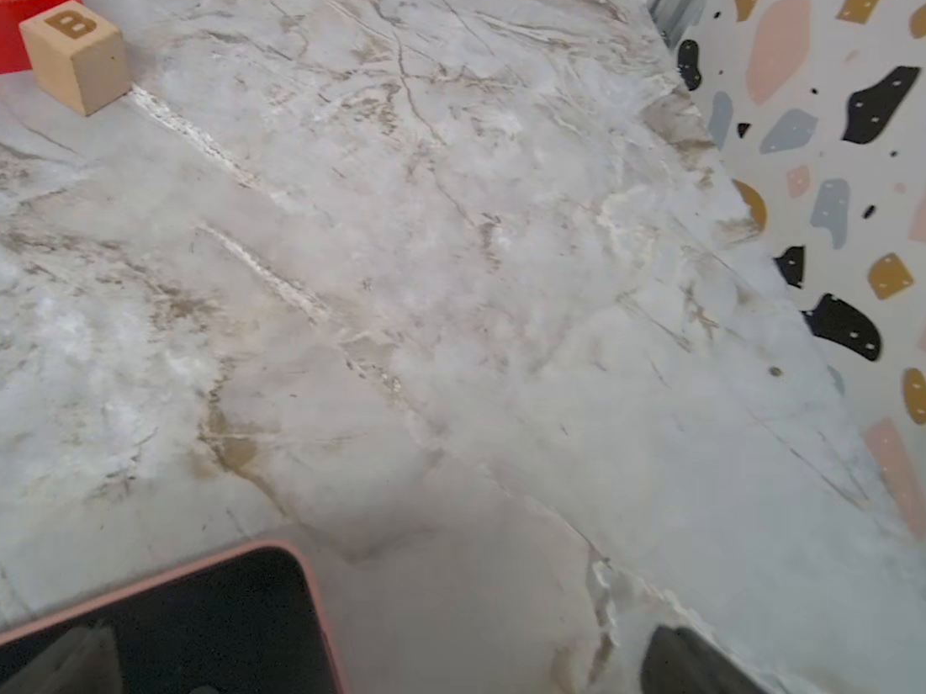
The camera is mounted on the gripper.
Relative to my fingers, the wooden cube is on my left.
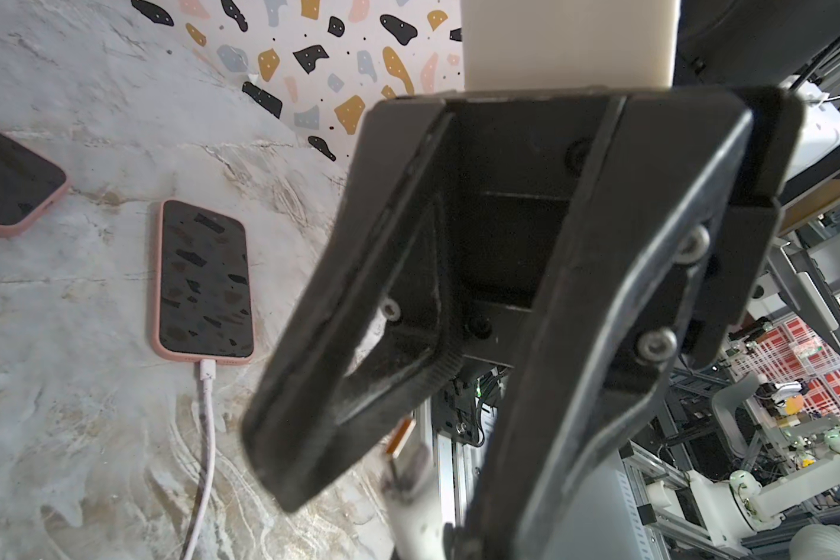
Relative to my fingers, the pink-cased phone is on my left.
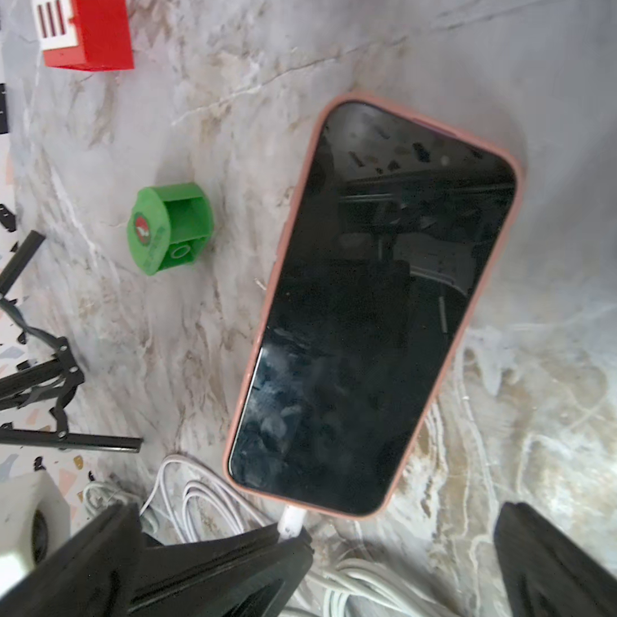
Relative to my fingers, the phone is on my right.
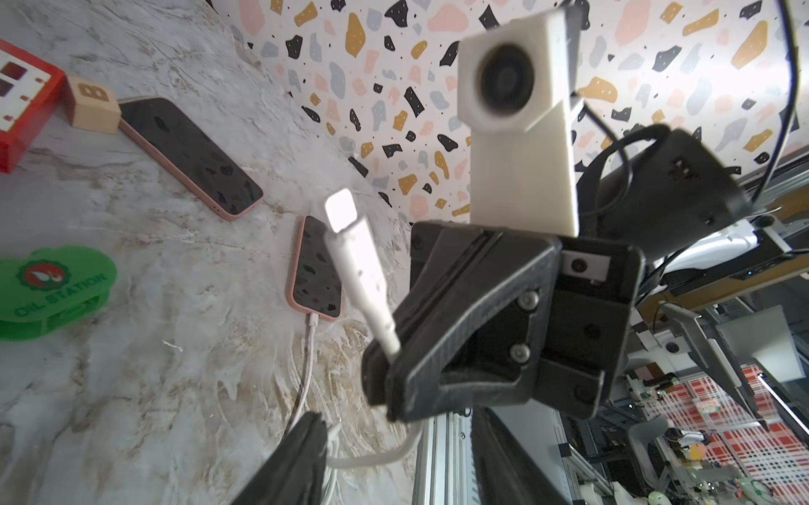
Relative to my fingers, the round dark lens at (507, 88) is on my right.
